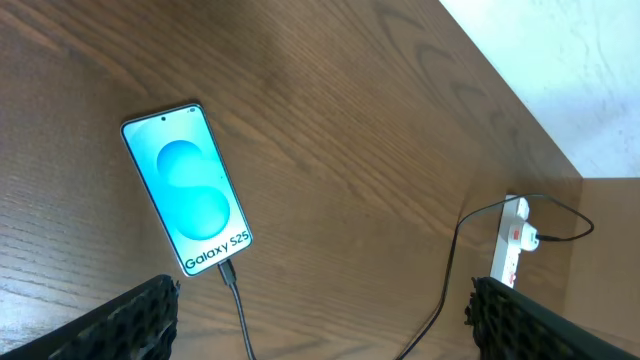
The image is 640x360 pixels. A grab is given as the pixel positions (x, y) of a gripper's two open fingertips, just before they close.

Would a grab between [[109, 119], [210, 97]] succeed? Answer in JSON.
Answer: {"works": false, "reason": "slips"}

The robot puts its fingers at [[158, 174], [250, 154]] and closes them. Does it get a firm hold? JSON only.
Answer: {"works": false, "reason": "finger_hits_object"}

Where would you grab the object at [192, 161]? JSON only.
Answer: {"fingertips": [[146, 215], [238, 181]]}

